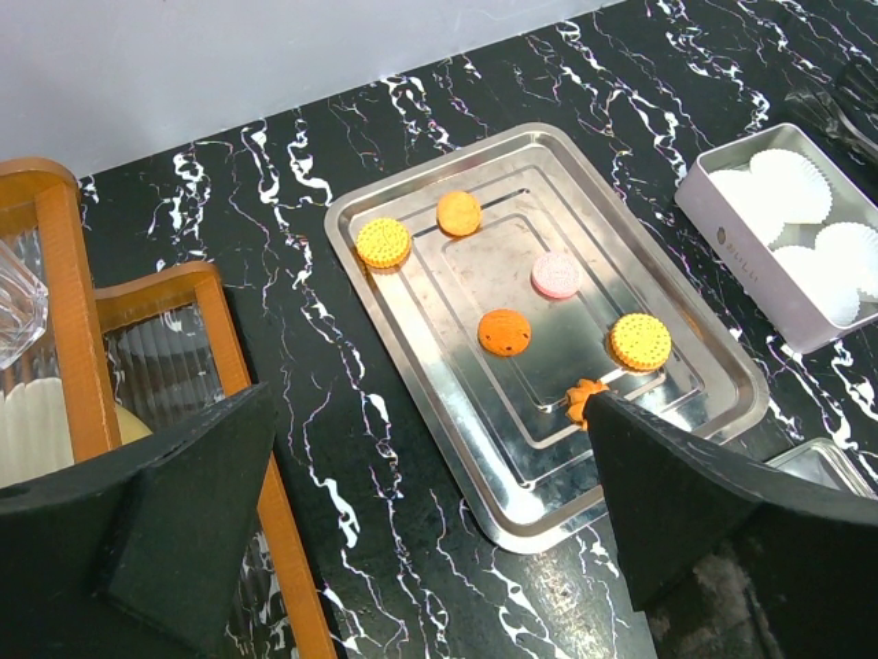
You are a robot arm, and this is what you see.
Q: In the camera image, is the pink round cookie at pixel (556, 275) up or down from the rectangular steel tray at pixel (523, 466)?
(a) down
(b) up
A: (b)
Q: For grasp planning: is the width of the pink round cookie at pixel (556, 275) less than 6 cm?
(a) No
(b) Yes
A: (b)
